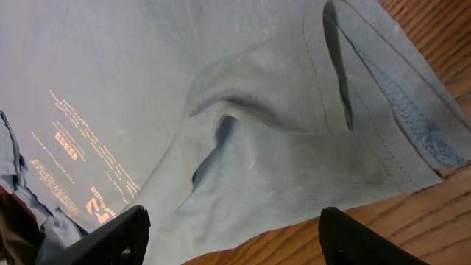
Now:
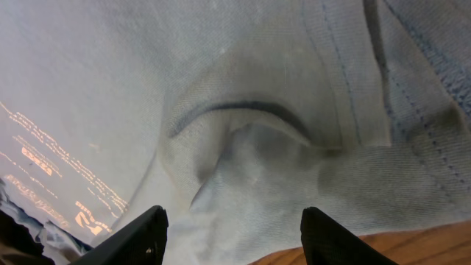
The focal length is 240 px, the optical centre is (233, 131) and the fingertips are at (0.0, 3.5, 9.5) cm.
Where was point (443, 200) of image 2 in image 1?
[385, 177]
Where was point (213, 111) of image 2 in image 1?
[224, 101]
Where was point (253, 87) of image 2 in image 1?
[256, 85]
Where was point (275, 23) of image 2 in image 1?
[275, 41]
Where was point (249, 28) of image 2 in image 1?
[258, 44]
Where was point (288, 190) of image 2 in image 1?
[277, 173]
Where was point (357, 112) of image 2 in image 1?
[325, 103]
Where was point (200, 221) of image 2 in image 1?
[201, 204]
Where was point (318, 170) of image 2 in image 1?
[299, 155]
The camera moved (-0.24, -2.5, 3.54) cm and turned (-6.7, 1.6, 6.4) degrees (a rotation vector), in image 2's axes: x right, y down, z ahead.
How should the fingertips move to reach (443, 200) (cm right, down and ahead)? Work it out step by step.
Match in image 1: (385, 177)
Lens distortion: small
Without the rotation = (385, 177) rotated by (6.7, -1.6, -6.4) degrees = (377, 132)
Shift in y = 132 - 200 = -68 px
Pixels from centre = 132 - 131 = 1 px
Depth = (focal length * move down - pixels from centre * move ahead) / shift = (240 * (-2.5) - 1 * 3.54) / (-68) = (-600 - 3.54) / (-68) = -603.54 / (-68) = 8.9 cm
Right of the camera = (x - centre x) * depth / focal length = (443 - 233) * 8.9 / 240 = 7.8 cm
Down from the camera = (y - centre y) * depth / focal length = (200 - 131) * 8.9 / 240 = 2.6 cm
From the fingertips = (right, down, depth) - fingertips = (7.8, 2.6, 8.9) - (0.0, 3.5, 9.5) = (7.8, -0.9, -0.6) cm
Between the fingers? no
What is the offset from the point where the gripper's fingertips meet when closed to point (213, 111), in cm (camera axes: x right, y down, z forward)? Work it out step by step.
Match in image 1: (224, 101)
Lens distortion: small
Without the rotation = (224, 101) rotated by (6.7, -1.6, -6.4) degrees = (212, 74)
Shift in y = 74 - 111 = -37 px
Pixels from centre = 74 - 131 = -57 px
Depth = (focal length * move down - pixels from centre * move ahead) / shift = (240 * (-2.5) - (-57) * 3.54) / (-37) = (-600 - (-201.78)) / (-37) = -398.22 / (-37) = 10.8 cm
Right of the camera = (x - centre x) * depth / focal length = (213 - 233) * 10.8 / 240 = -0.9 cm
Down from the camera = (y - centre y) * depth / focal length = (111 - 131) * 10.8 / 240 = -0.9 cm
From the fingertips = (right, down, depth) - fingertips = (-0.9, -0.9, 10.8) - (0.0, 3.5, 9.5) = (-0.9, -4.4, 1.3) cm
Between the fingers? no
